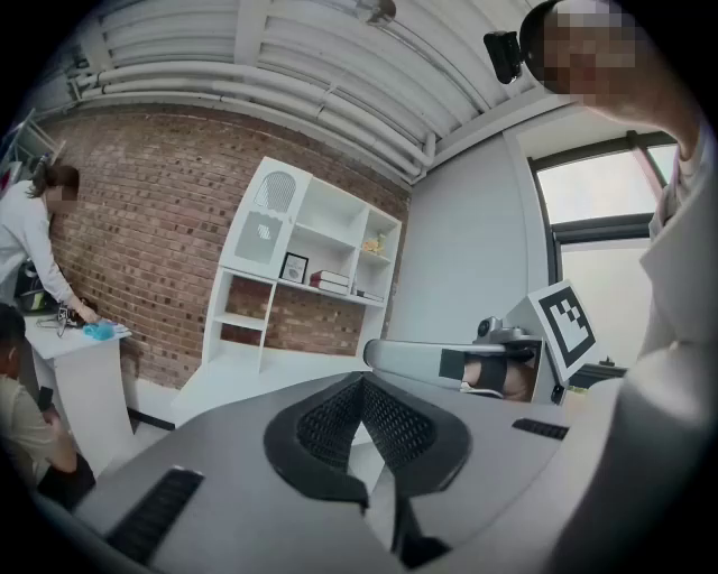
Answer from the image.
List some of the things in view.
Gripper jaws, people, shelves, books, picture frame, ceiling pipes, window
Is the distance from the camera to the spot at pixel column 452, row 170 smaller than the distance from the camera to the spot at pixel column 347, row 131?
No.
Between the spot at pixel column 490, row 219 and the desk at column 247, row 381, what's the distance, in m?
1.724 m.
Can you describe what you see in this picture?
A fisheye view past a dark gripper shows a room with a few people in it, white furniture, a wall and a window.
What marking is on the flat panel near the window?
It has a black and white square pattern, like a fiducial marker.
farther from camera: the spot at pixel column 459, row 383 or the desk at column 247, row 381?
The desk at column 247, row 381.
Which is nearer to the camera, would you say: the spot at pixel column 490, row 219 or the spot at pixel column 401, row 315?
The spot at pixel column 490, row 219.
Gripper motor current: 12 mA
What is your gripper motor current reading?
12 mA
